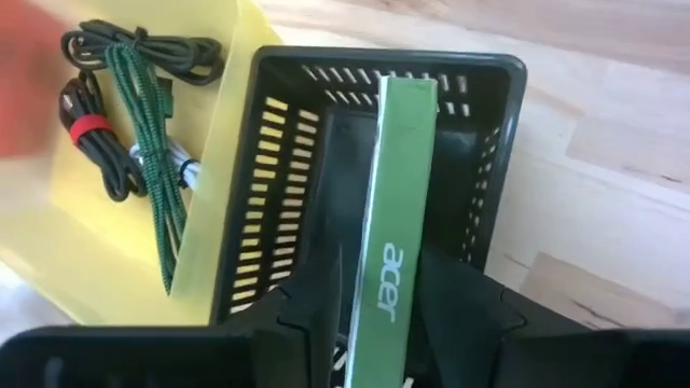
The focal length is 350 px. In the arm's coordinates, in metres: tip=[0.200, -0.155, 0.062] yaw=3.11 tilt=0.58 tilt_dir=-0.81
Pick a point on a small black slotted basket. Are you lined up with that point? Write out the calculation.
Small black slotted basket: at (307, 136)
Going straight down, the gripper lands at: (380, 256)
Error right in the picture ≈ -0.063 m
Error up in the picture ≈ 0.054 m
Picture right, in the arm's axes = (cos(yaw), sin(yaw)) = (cos(3.11), sin(3.11)) = (-1.000, 0.032)
Picture up, in the arm's axes = (-sin(yaw), cos(yaw)) = (-0.032, -1.000)
Move = error right · picture right + error up · picture up = -0.063 · (-1.000, 0.032) + 0.054 · (-0.032, -1.000) = (0.061, -0.056) m
Target = tip + move = (0.200, -0.155) + (0.061, -0.056) = (0.261, -0.211) m
Length of the move = √(0.061² + (-0.056)²) = 0.083 m
Lined up (within 0.02 m)? 0.083 ≥ 0.02, so no
